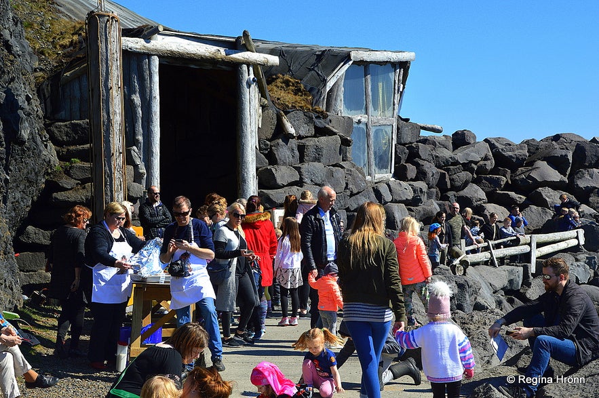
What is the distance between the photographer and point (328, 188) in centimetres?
779

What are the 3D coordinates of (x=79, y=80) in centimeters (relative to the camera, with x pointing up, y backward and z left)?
(213, -1216, 396)

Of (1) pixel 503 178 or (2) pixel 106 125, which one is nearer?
(2) pixel 106 125

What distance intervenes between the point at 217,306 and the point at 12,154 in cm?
452

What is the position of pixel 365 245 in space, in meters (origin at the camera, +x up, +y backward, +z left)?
(-0.38, -5.53, -0.54)

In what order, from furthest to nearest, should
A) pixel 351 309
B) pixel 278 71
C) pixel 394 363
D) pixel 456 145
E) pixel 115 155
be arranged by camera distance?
pixel 456 145
pixel 278 71
pixel 115 155
pixel 394 363
pixel 351 309

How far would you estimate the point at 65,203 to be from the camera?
11.2m

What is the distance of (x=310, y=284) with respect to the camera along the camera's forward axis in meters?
7.61

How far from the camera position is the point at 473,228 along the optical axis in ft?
62.1

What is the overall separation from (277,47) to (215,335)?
11.7 meters

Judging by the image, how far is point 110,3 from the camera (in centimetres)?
1962

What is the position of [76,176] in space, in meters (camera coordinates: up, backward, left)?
(0.38, -11.52, 3.80)

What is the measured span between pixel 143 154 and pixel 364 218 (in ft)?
24.6

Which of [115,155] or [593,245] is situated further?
[593,245]

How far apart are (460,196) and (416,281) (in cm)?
1570

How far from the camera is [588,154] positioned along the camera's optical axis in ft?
85.4

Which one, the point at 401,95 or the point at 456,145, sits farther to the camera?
the point at 456,145

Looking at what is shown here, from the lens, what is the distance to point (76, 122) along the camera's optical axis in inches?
471

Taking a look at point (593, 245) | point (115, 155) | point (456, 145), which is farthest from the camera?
point (456, 145)

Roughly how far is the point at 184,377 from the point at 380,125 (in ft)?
47.1

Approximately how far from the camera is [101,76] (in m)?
10.4

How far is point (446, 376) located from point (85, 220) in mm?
4585

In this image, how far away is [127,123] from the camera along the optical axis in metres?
12.2
